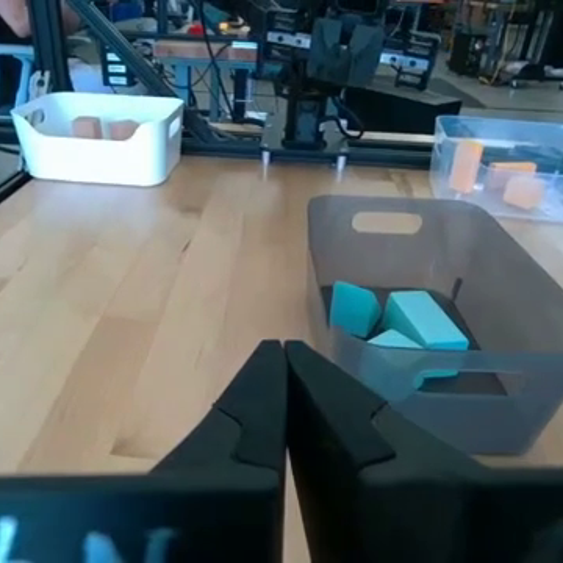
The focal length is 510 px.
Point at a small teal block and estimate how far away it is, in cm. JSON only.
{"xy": [416, 318], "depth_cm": 34.7}
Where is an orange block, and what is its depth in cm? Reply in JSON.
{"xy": [465, 171], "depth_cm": 58.8}
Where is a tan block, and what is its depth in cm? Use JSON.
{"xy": [86, 125], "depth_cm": 66.4}
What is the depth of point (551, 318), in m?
0.299
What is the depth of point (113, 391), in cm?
32.9
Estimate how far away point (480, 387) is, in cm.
34.0
